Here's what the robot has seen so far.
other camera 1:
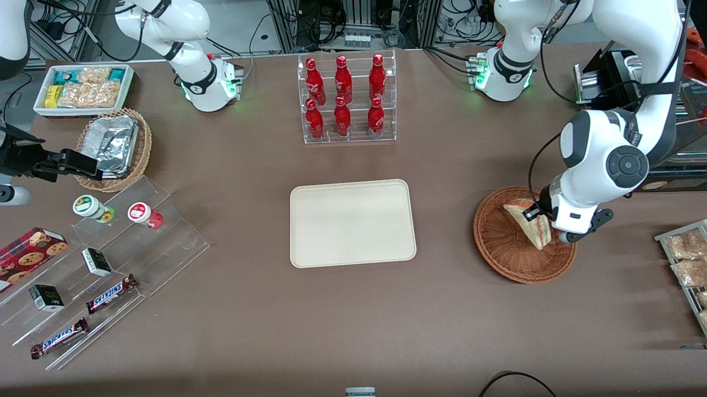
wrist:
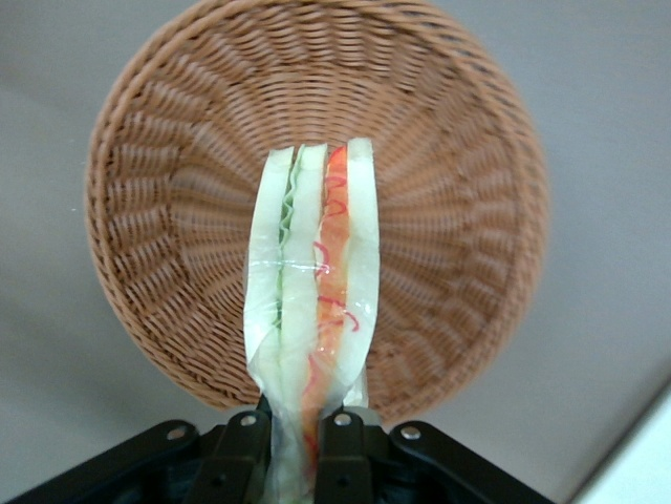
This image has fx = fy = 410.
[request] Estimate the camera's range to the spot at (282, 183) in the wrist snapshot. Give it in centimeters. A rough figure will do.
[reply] 17
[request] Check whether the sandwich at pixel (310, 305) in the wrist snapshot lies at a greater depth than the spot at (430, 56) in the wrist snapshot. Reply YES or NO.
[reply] NO
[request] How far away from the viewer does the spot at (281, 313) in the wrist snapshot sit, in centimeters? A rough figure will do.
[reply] 14
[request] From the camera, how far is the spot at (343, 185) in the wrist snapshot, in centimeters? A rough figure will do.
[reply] 16
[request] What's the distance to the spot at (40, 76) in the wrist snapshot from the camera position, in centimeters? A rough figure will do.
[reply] 29
